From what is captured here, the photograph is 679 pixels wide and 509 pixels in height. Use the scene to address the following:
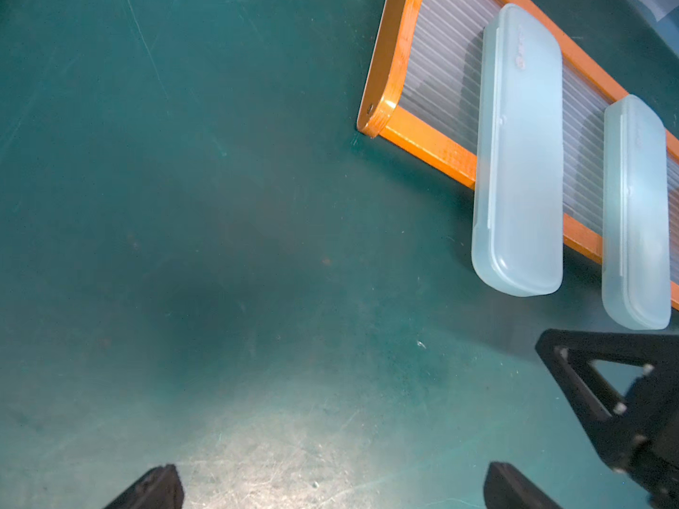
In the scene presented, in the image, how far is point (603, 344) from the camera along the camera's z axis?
0.579 ft

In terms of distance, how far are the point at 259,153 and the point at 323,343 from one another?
0.372 feet

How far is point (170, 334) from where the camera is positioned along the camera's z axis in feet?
0.518

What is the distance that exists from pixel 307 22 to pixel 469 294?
21.1 cm

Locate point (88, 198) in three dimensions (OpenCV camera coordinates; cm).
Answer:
(-12.2, -2.5, 15.5)

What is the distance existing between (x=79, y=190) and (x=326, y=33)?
17.6cm

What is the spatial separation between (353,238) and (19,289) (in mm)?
169

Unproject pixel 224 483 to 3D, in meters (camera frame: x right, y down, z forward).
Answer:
(-0.060, 0.112, 0.156)

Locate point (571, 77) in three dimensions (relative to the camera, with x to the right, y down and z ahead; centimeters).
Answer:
(22.4, -15.9, 32.5)

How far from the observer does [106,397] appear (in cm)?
14.3

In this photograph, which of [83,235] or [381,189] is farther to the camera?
[381,189]

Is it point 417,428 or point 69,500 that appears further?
point 417,428

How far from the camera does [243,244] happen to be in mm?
181

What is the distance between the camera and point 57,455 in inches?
5.20

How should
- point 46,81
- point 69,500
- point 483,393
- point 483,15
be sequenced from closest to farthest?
1. point 69,500
2. point 46,81
3. point 483,393
4. point 483,15

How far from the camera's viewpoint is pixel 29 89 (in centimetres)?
15.4

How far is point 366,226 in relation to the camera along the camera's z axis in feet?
0.710

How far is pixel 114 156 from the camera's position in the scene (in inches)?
6.42

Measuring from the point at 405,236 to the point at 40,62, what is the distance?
8.48 inches

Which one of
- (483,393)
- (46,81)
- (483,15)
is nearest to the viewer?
(46,81)

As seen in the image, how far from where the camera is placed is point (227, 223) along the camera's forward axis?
0.589 feet

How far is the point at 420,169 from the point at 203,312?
0.577ft

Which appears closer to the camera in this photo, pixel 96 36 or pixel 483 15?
pixel 96 36
